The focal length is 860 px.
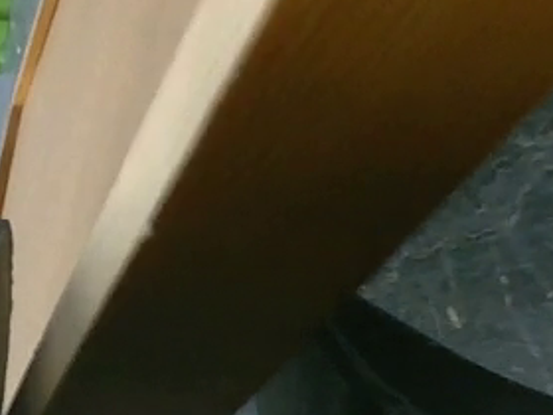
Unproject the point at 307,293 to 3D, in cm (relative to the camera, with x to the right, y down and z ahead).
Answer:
(0.3, 0.9, 9.2)

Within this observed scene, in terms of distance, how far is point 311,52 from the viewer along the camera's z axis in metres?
0.067

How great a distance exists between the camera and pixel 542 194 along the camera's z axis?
0.674 feet

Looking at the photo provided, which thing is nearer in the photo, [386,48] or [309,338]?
[386,48]

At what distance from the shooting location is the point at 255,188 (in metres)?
0.079

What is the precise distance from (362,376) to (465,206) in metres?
0.148

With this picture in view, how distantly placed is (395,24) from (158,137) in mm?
25

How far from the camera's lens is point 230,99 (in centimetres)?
7.0

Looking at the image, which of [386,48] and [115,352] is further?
[115,352]

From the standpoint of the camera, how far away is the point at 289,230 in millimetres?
84

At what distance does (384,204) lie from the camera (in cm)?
8.2

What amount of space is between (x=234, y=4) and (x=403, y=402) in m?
0.036

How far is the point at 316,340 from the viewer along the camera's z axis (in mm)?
99

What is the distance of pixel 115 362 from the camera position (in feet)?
0.326

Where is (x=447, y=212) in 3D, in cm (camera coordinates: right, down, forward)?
(4.3, 0.1, 23.2)

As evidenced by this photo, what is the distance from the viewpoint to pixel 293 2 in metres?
0.063

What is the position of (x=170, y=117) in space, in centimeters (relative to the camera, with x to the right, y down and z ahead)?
(-1.0, -0.8, 7.7)
